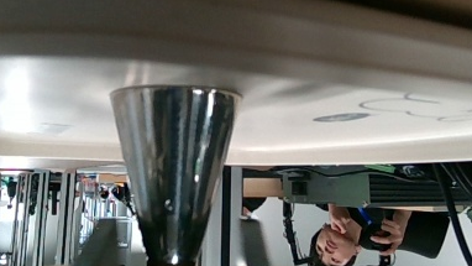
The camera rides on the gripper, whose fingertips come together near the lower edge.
Judging by the wrist camera, the tool tip reaches alignment with the polished steel jigger near (x=174, y=166) by moving up.
